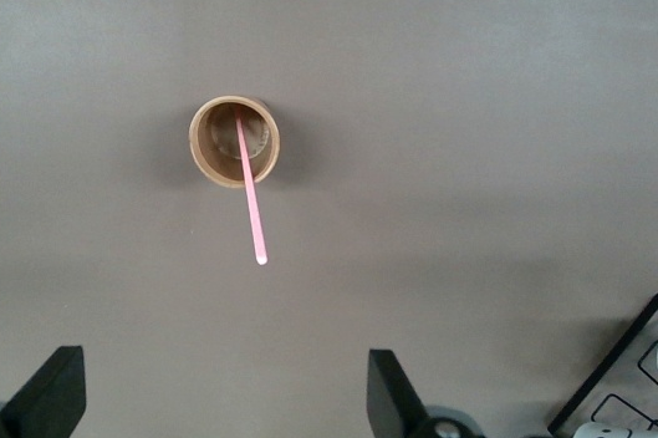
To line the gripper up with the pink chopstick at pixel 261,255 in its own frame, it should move 1.2 cm right and 2.2 cm down.
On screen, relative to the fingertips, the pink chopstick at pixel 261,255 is higher.
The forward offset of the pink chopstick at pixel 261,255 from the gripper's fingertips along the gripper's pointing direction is 21.5 cm.
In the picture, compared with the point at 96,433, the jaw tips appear higher.
